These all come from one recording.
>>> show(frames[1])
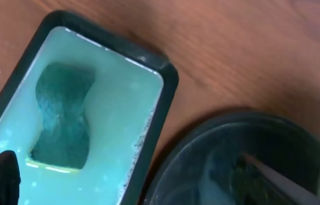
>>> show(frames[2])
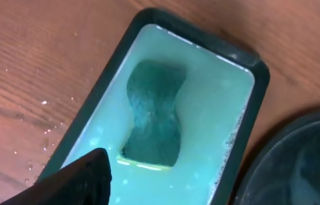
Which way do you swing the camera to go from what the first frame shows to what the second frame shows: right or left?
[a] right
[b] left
b

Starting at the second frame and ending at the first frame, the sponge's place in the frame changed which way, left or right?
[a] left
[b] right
a

